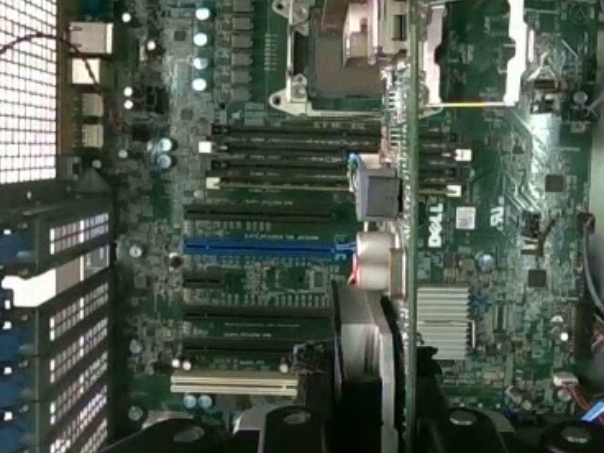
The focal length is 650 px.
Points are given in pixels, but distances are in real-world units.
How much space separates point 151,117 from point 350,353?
11.22 inches

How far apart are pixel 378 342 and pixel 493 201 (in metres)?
0.276

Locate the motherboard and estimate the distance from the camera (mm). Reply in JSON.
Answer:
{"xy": [251, 160], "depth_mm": 386}

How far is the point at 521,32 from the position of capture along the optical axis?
1.069 ft

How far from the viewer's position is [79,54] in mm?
353

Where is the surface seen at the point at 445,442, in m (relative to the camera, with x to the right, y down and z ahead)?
(0.023, 0.034, 0.104)

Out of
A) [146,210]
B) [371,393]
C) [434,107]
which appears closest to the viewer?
[371,393]

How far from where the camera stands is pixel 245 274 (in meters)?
0.397

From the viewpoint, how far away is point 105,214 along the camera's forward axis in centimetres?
38.2

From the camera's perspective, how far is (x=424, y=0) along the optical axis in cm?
37.0

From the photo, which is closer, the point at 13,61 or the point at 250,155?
the point at 13,61

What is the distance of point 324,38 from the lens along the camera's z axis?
1.235ft

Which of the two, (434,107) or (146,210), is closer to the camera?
(434,107)

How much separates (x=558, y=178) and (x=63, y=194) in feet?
0.937

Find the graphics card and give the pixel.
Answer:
[381, 61]

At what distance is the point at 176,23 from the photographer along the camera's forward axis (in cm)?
38.0

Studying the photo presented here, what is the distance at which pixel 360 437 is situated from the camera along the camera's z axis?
12.5 centimetres

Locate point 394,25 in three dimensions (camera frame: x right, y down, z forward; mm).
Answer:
(20, -42, 133)

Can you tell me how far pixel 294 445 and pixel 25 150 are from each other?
26.3 centimetres
